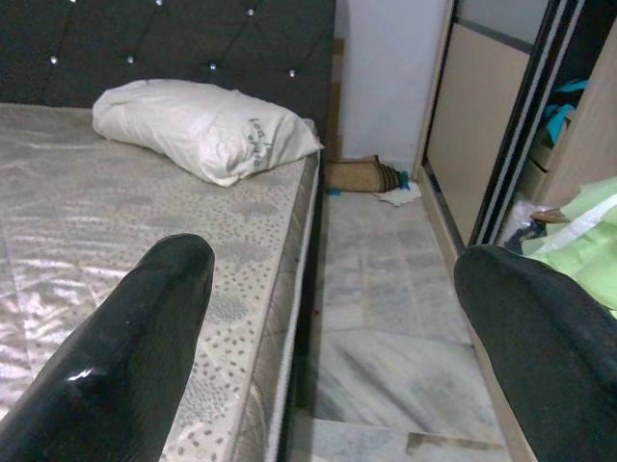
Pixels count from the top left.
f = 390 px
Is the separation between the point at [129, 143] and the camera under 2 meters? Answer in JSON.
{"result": true}

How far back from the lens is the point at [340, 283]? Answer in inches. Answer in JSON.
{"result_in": 50}

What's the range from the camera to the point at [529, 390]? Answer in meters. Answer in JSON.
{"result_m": 0.07}

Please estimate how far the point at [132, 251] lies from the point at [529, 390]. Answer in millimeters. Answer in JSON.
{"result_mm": 734}

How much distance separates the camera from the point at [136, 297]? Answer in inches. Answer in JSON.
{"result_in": 3}

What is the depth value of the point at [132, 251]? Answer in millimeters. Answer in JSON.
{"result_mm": 711}

